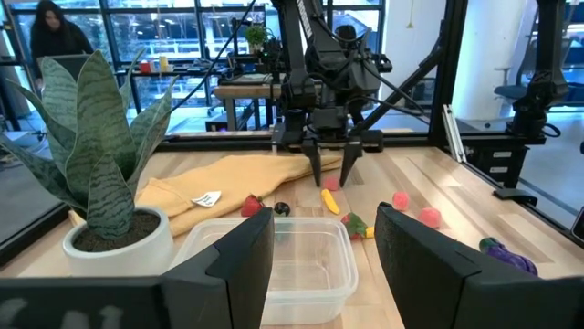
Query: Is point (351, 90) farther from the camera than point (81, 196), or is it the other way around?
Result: Point (351, 90)
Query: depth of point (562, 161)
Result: About 2.980 meters
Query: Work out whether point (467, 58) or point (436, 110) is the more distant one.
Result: Point (467, 58)
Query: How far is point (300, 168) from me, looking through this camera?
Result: About 0.590 meters
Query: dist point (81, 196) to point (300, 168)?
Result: About 0.389 meters
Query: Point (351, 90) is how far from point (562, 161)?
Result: About 3.613 meters
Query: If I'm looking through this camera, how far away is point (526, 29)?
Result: About 3.376 meters
